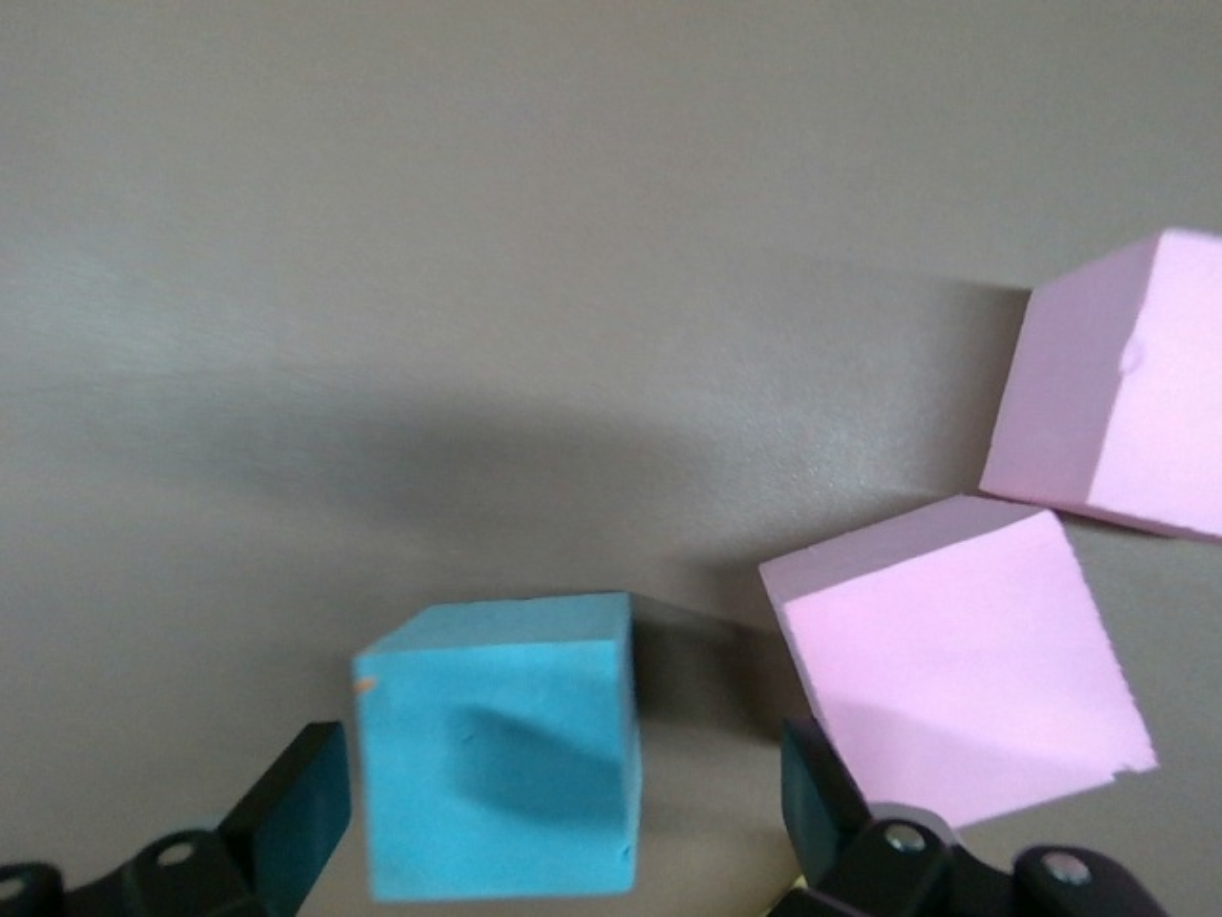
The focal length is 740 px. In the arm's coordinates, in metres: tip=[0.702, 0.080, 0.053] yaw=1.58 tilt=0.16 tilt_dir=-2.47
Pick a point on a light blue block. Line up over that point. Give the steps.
Light blue block: pixel (493, 705)
Spot straight below the gripper: (566, 730)
Error right in the image ≈ -0.016 m
Error up in the image ≈ 0.006 m
Image right, in the arm's axes = (cos(yaw), sin(yaw)) = (cos(1.58), sin(1.58)) = (-0.009, 1.000)
Image up, in the arm's axes = (-sin(yaw), cos(yaw)) = (-1.000, -0.009)
Move = error right × image right + error up × image up = -0.016 × (-0.009, 1.000) + 0.006 × (-1.000, -0.009) = (-0.006, -0.016) m
Target = tip + move = (0.702, 0.080) + (-0.006, -0.016) = (0.696, 0.064) m
Length of the move = √((-0.006)² + (-0.016)²) = 0.017 m
Lined up before the move (within 0.02 m)? 0.017 < 0.02, so yes
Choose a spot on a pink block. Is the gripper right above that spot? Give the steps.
Pink block: pixel (969, 696)
Spot straight below the gripper: (566, 730)
Error right in the image ≈ 0.085 m
Error up in the image ≈ 0.010 m
Image right, in the arm's axes = (cos(yaw), sin(yaw)) = (cos(1.58), sin(1.58)) = (-0.009, 1.000)
Image up, in the arm's axes = (-sin(yaw), cos(yaw)) = (-1.000, -0.009)
Move = error right × image right + error up × image up = 0.085 × (-0.009, 1.000) + 0.010 × (-1.000, -0.009) = (-0.011, 0.085) m
Target = tip + move = (0.702, 0.080) + (-0.011, 0.085) = (0.691, 0.165) m
Length of the move = √((-0.011)² + 0.085²) = 0.086 m
Lined up (within 0.02 m)? 0.086 ≥ 0.02, so no
